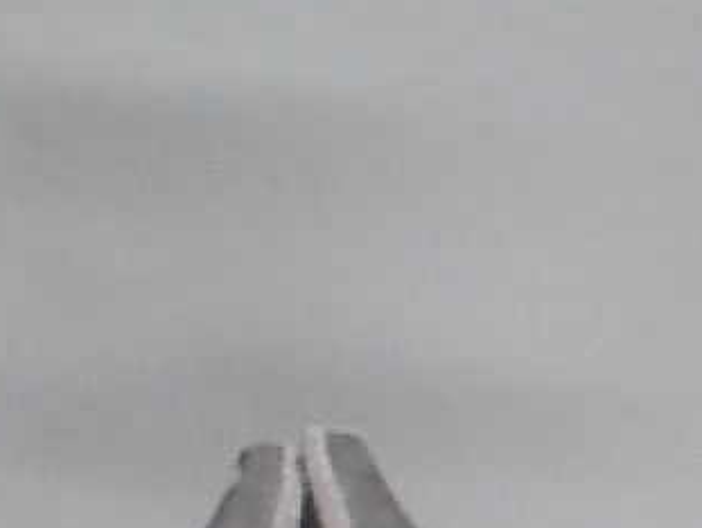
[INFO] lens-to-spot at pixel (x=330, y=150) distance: 8.6 inches
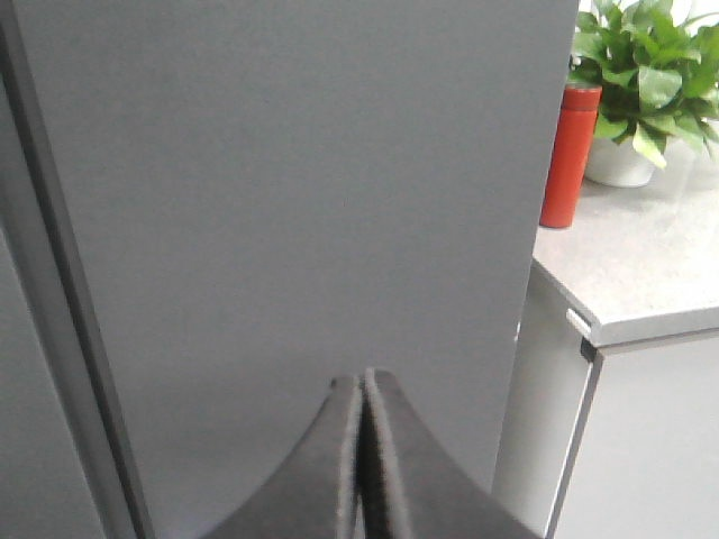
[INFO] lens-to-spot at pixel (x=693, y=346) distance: 30.9 inches
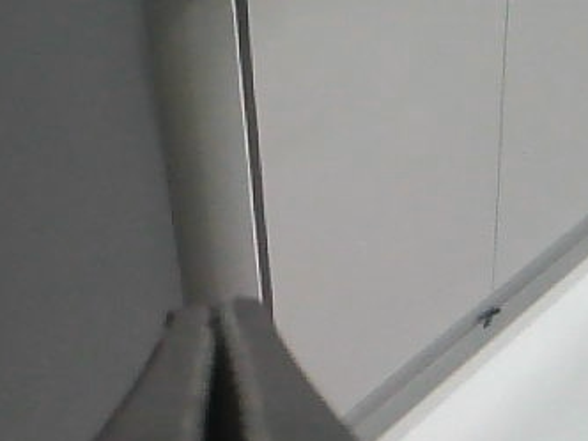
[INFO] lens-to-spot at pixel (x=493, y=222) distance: 54.9 inches
